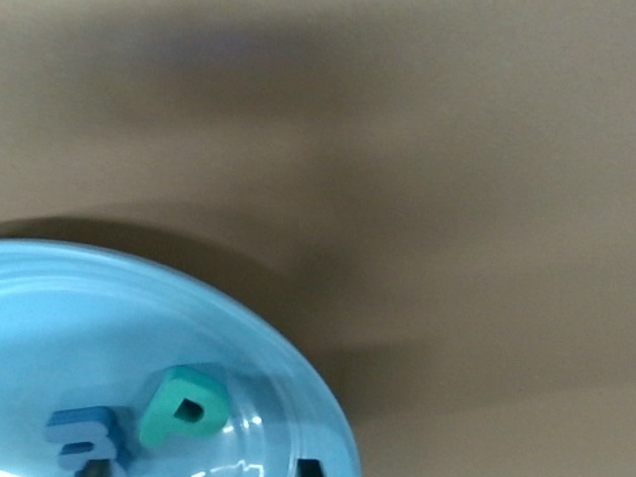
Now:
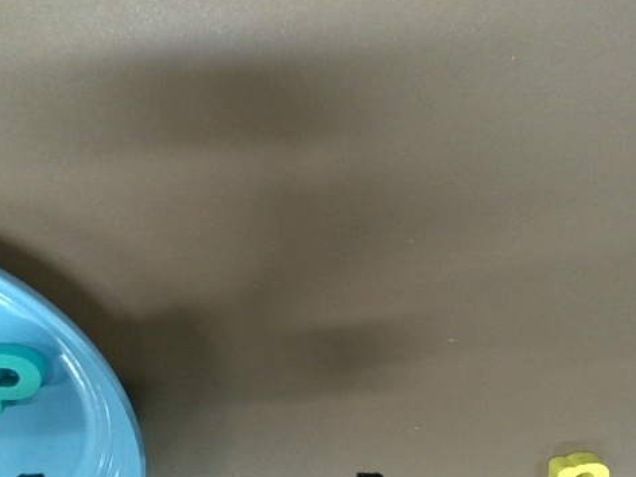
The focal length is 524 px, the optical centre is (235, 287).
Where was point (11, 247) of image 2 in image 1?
[210, 261]
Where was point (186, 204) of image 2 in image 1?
[422, 205]
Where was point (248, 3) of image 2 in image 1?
out of view
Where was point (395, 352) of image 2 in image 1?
[635, 366]
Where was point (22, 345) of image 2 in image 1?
[215, 371]
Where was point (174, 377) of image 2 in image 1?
[376, 400]
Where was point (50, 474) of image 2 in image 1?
out of view
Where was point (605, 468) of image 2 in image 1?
out of view
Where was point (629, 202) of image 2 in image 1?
out of view
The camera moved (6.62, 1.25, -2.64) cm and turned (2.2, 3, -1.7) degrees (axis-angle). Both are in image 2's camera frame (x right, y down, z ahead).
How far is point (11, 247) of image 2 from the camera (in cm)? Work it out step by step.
In image 1: (210, 261)
Lens distortion: small
Without the rotation = (210, 261) rotated by (-2.2, -3, 1.7) degrees = (183, 280)
Parallax in x = 183 - 11 = 172 px
Pixels from centre = 183 - 235 = -52 px
Depth = (focal length * move right - pixels from centre * move ahead) / parallax = (524 * 6.62 - (-52) * (-2.64)) / 172 = (3468.88 - 137.28) / 172 = 3331.6 / 172 = 19.4 cm
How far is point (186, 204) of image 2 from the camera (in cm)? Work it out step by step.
In image 1: (422, 205)
Lens distortion: small
Without the rotation = (422, 205) rotated by (-2.2, -3, 1.7) degrees = (393, 232)
Parallax in x = 393 - 186 = 207 px
Pixels from centre = 393 - 235 = 158 px
Depth = (focal length * move right - pixels from centre * move ahead) / parallax = (524 * 6.62 - 158 * (-2.64)) / 207 = (3468.88 - (-417.12)) / 207 = 3886 / 207 = 18.8 cm
